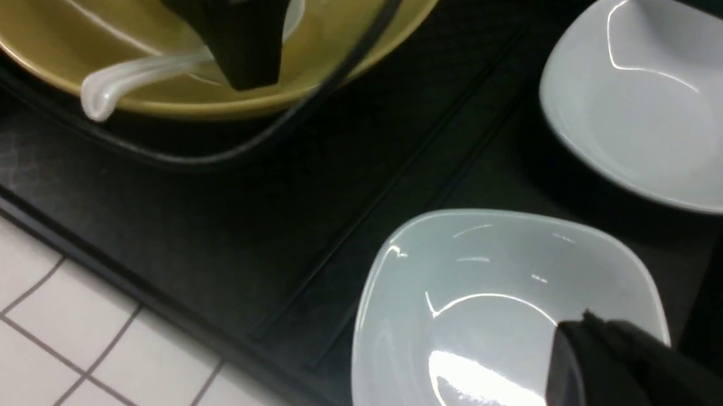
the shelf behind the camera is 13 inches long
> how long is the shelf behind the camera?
the shelf behind the camera is 13 inches long.
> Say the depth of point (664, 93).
I'd estimate 0.332 m.
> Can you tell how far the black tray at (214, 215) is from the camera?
Roughly 0.306 m from the viewpoint.
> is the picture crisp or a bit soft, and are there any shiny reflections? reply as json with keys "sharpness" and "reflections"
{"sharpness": "a bit soft", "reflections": true}
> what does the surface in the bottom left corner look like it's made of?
white tiles, or a tile-patterned covering
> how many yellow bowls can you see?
there is one yellow bowl.
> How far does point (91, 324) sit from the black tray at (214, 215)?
I'd say 0.076 m.
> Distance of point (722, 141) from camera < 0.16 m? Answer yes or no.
no
